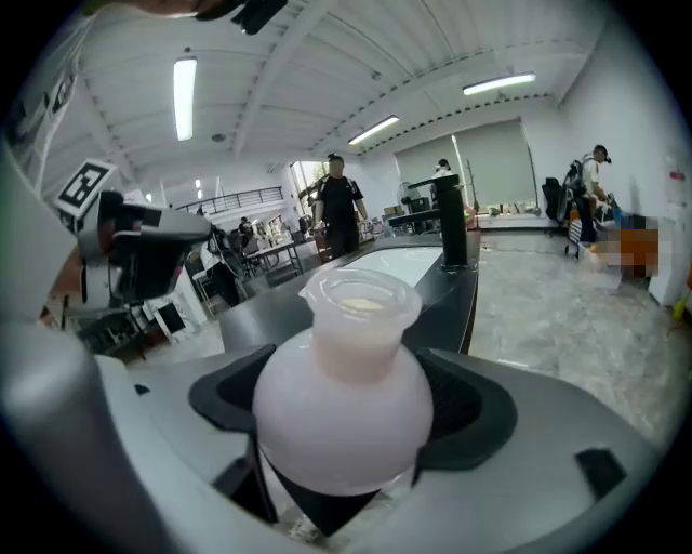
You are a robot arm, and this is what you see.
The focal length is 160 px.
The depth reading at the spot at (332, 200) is 180cm.
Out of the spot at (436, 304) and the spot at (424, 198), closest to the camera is the spot at (436, 304).
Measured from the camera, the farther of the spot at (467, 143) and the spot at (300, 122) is the spot at (467, 143).
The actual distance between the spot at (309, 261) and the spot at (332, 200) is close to 221cm.
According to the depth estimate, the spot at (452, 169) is 319cm from the camera.
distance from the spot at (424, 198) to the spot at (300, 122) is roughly 319cm
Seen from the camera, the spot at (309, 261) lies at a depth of 382cm.
